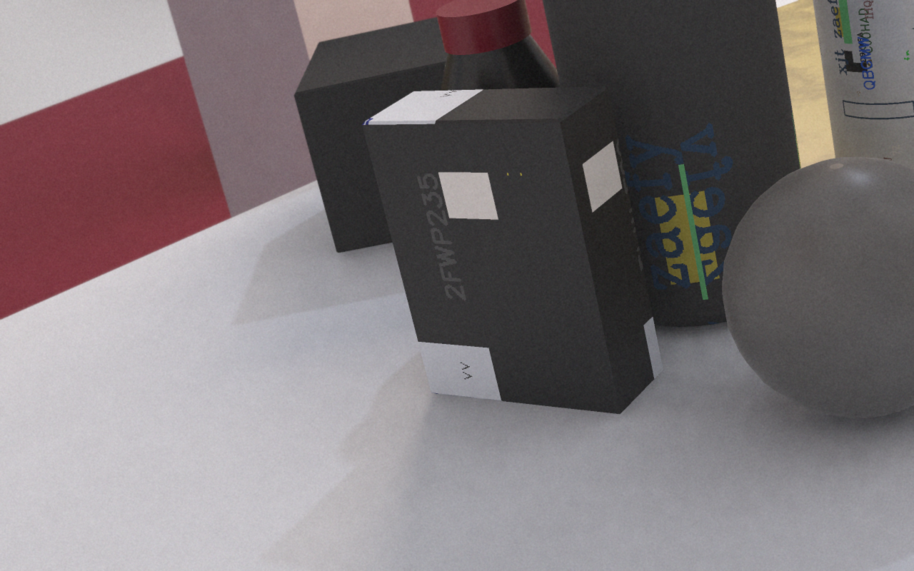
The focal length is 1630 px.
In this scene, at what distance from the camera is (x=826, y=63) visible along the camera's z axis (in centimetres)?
57.3

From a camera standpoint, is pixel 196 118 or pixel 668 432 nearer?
pixel 668 432

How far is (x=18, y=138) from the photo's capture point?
15.982 feet

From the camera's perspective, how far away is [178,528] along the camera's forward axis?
484 mm

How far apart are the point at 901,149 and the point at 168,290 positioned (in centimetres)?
29.8

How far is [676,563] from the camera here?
40.9 centimetres

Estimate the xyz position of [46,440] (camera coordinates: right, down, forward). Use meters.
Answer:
(-0.142, 0.054, 0.563)

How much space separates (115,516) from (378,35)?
27.5 cm

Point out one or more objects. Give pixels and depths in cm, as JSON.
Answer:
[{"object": "box", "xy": [517, 245], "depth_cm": 48.0}]

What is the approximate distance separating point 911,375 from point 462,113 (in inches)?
5.85

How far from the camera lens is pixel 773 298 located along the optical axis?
0.424 meters

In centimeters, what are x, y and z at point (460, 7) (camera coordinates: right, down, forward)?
(0.1, -9.3, 54.4)

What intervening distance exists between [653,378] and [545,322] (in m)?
0.041

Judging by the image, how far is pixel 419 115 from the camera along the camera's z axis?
1.592ft

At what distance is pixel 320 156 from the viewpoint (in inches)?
25.58

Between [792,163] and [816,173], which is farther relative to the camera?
[792,163]

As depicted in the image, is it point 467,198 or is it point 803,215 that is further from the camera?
point 467,198

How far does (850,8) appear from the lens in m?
0.550
